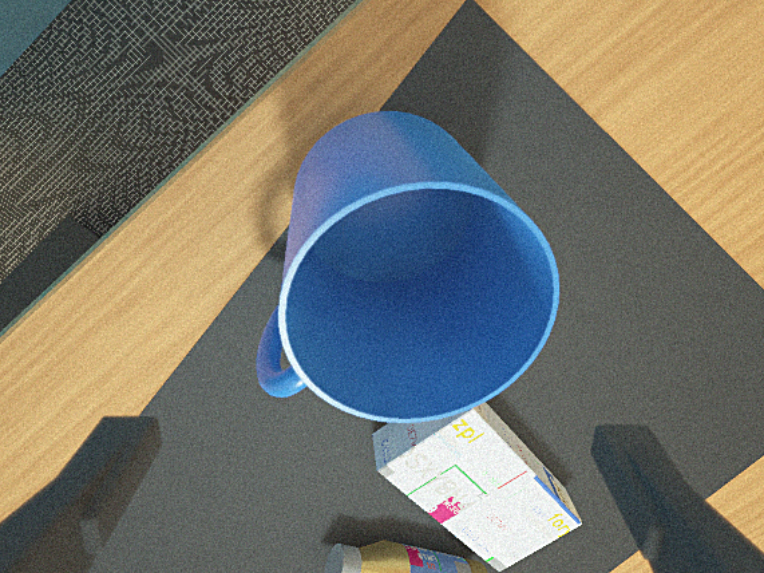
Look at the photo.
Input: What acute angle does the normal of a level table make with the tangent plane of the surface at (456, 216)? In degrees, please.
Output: Approximately 90 deg.
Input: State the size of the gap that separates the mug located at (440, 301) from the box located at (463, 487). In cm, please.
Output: Approximately 7.5 centimetres.
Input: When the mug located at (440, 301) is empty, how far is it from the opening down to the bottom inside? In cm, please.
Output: Approximately 9.7 centimetres.
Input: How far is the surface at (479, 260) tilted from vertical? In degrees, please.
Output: Approximately 1 deg.
